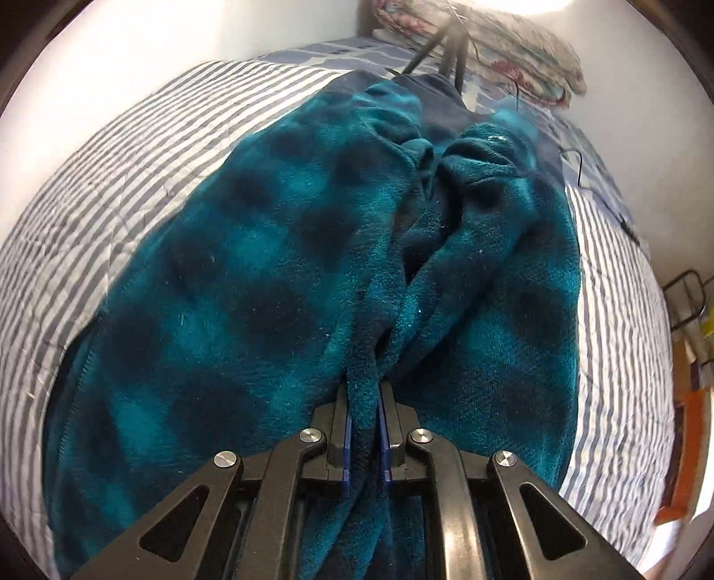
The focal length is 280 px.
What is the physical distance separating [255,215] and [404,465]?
14.6cm

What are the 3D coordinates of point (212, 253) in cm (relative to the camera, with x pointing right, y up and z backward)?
(-8.1, 3.1, -13.5)

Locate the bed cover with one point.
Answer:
[89, 188]

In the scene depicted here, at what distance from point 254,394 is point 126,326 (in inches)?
3.49

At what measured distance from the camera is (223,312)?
0.407ft

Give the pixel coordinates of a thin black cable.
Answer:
(580, 165)

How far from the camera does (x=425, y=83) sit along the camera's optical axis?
28.6 cm

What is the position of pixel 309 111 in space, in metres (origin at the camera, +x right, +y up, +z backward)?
(-0.039, 0.163, -0.180)

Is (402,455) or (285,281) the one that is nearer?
(402,455)

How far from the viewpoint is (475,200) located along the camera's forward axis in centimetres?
14.8

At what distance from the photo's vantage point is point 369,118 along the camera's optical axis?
179mm

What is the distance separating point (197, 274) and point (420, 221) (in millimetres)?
129

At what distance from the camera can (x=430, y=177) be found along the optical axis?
17.1 centimetres

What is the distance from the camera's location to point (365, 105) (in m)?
0.194

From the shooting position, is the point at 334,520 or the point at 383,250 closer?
the point at 334,520

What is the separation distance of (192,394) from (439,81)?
0.466 m

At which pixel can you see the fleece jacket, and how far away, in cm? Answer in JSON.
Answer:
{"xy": [268, 290], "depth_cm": 13.0}

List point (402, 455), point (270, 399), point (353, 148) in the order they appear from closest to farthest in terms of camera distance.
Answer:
point (402, 455) < point (270, 399) < point (353, 148)

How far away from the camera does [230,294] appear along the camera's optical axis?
0.128 m

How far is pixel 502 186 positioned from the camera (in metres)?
0.143
